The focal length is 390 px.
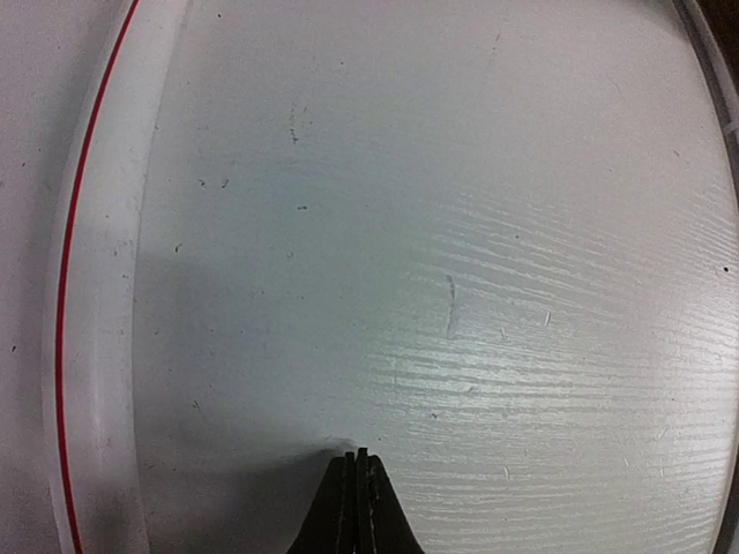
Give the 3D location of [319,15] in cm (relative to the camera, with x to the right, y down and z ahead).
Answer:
(-1.6, -9.9, 13.1)

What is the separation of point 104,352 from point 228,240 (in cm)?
5.0

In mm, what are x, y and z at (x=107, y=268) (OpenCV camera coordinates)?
(-76, 0, 102)

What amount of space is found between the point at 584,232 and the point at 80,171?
0.174 meters

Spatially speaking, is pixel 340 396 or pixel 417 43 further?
pixel 417 43

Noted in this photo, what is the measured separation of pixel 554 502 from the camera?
3.79 inches

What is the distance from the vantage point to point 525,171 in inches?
4.75

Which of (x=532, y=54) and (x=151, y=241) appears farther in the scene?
(x=532, y=54)

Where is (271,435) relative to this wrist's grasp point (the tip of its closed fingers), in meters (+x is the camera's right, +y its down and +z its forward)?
(-0.024, -0.008, 0.003)

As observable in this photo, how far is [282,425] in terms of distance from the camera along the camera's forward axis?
3.83 inches

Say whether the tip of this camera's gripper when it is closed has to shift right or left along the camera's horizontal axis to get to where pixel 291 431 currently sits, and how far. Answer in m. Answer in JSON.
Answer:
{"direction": "left", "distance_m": 0.018}

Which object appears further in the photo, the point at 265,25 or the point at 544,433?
the point at 265,25

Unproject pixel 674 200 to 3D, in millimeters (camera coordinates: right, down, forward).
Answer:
(131, -29, 125)

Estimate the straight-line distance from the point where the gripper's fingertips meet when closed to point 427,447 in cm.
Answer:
1.9

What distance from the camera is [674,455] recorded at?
0.101 m

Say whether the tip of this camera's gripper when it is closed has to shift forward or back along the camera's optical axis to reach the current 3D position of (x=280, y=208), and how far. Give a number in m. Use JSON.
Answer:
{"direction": "forward", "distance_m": 0.018}

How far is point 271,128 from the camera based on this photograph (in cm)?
11.7

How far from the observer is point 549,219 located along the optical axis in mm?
117

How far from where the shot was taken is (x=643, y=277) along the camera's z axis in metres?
0.116

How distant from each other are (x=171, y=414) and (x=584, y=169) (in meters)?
0.156

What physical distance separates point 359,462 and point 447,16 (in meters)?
0.163

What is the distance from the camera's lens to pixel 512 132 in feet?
0.407

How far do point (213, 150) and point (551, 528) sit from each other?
16.0cm

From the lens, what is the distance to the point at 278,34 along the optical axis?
0.420 ft

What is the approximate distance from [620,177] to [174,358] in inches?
6.44
